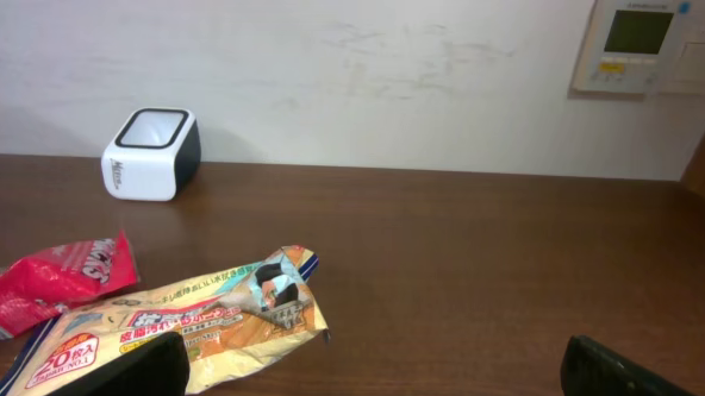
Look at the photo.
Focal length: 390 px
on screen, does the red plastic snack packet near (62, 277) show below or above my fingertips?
Above.

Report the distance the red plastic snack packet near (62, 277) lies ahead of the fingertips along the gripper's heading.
17.1 cm.

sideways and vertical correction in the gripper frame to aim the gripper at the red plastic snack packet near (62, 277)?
Left 23.7 cm / down 9.5 cm.

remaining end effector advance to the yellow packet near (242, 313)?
14.0 cm.

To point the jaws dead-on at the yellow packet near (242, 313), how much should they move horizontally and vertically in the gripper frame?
Left 9.0 cm / down 10.2 cm.

